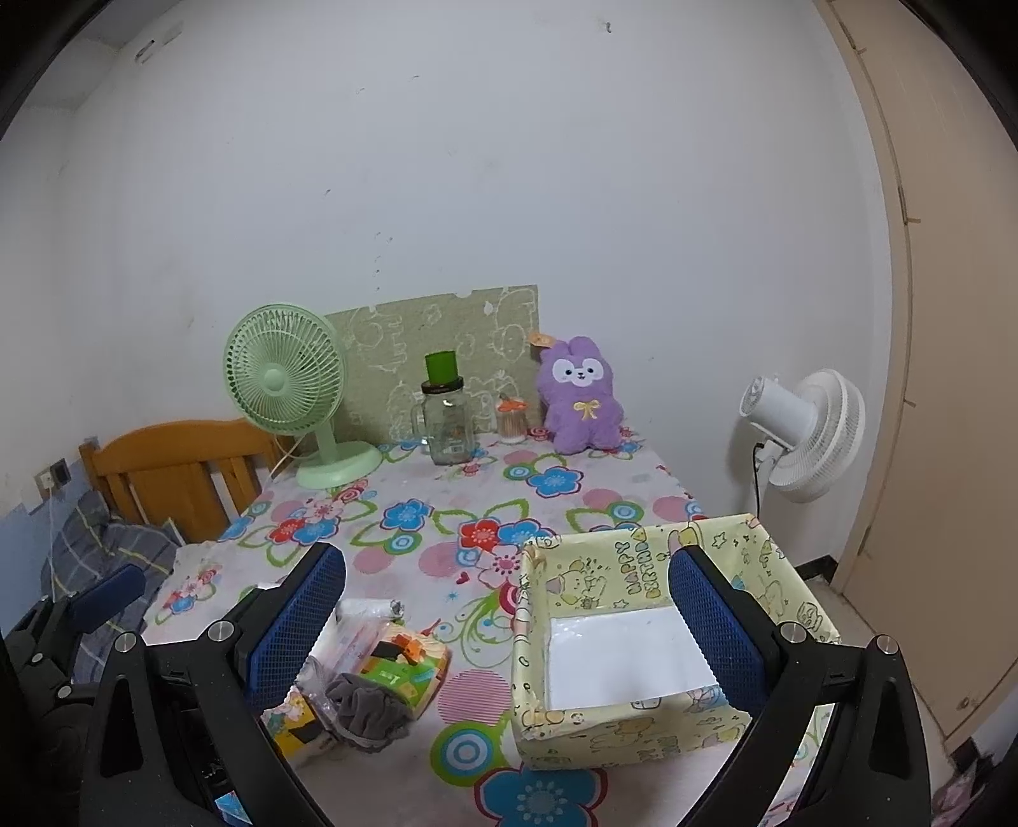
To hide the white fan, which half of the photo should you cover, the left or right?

Right.

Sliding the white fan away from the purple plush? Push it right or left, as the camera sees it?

Right.

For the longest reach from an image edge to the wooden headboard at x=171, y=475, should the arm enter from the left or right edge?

Right.

